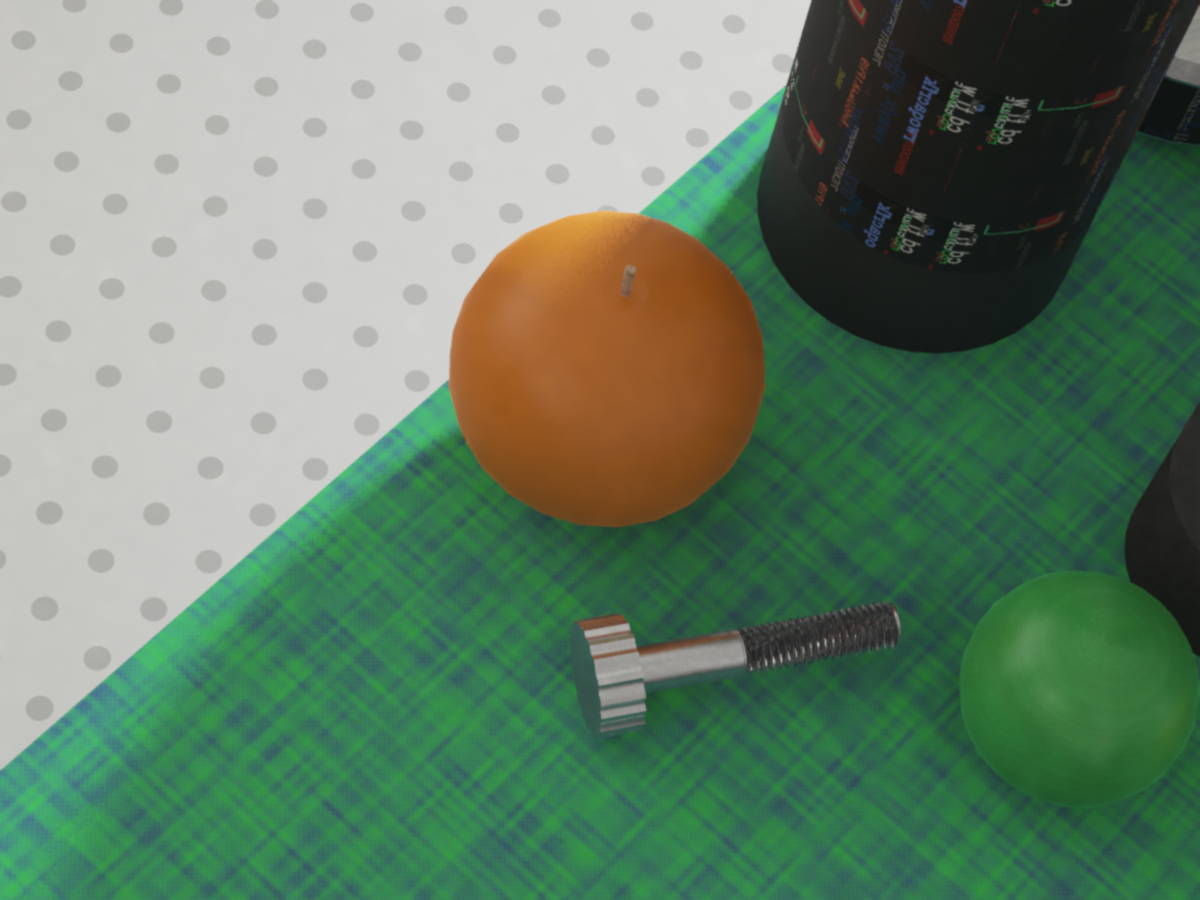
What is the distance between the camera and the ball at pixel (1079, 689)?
Approximately 0.642 m
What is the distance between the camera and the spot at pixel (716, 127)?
Approximately 1.935 m
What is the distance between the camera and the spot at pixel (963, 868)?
Approximately 0.675 m
